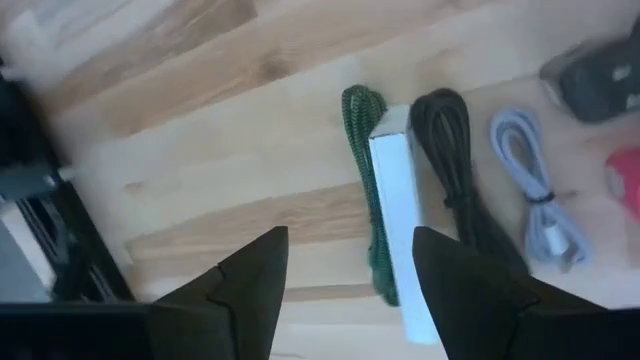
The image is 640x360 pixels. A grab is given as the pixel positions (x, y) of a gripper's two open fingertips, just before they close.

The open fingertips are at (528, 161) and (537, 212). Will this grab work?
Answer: No

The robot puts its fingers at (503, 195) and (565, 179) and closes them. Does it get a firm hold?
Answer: Yes

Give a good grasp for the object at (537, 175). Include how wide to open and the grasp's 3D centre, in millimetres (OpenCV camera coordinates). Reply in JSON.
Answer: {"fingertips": [[504, 201], [570, 179]], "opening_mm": 38, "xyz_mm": [133, 6, 200]}

